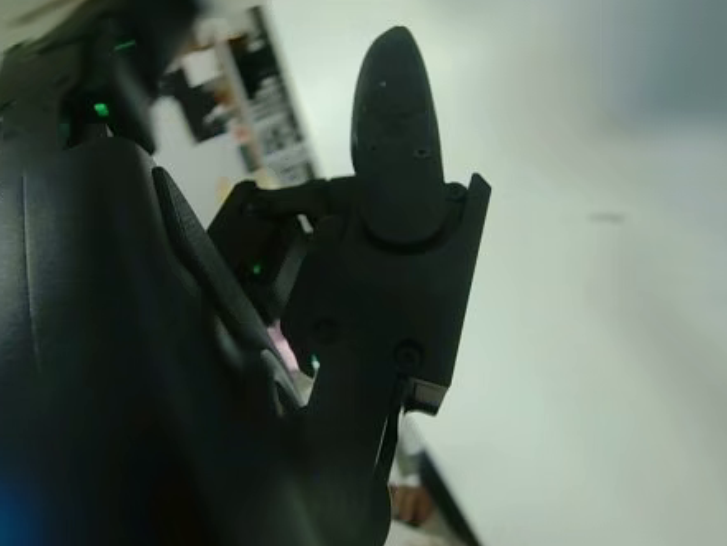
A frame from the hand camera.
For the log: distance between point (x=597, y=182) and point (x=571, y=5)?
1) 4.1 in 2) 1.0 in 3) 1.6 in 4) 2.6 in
3
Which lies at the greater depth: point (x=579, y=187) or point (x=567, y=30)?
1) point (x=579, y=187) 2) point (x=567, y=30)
1
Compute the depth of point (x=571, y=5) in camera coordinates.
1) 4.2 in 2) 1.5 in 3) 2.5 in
1
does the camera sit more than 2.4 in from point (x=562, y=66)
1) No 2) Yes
2
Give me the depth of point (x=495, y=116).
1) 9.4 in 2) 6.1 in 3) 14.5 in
2
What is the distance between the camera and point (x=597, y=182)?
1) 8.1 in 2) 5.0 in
2
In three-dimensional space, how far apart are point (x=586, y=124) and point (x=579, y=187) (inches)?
0.7 in.
